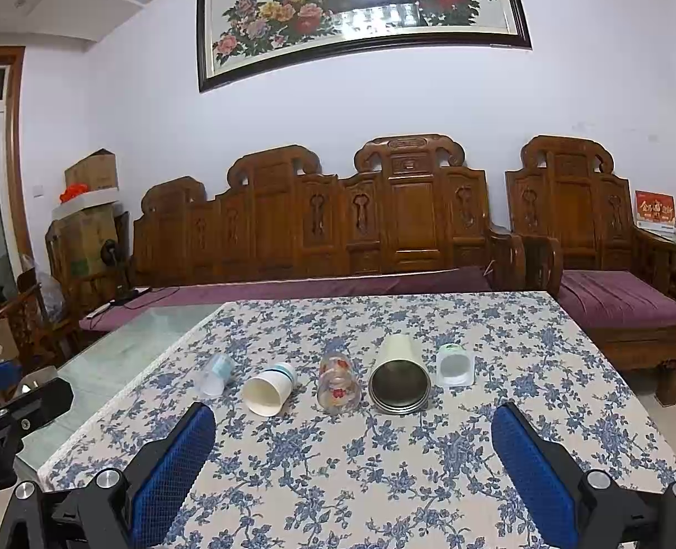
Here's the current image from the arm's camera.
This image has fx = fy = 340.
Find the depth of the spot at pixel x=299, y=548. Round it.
roughly 27 centimeters
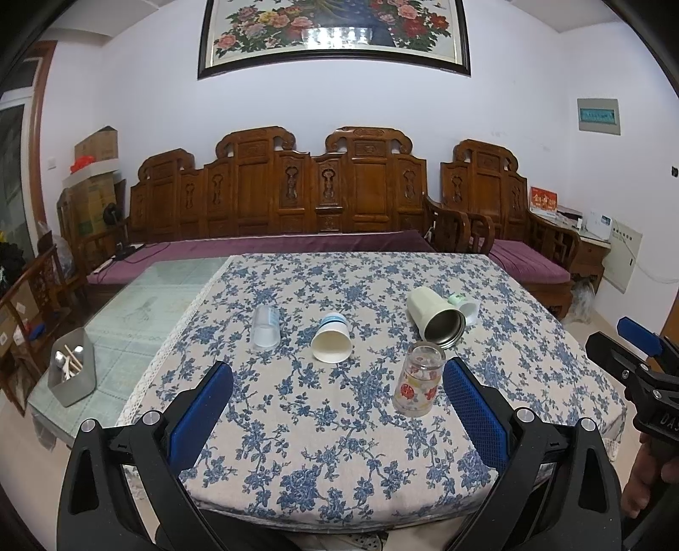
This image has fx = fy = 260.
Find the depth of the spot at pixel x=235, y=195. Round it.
roughly 146 centimeters
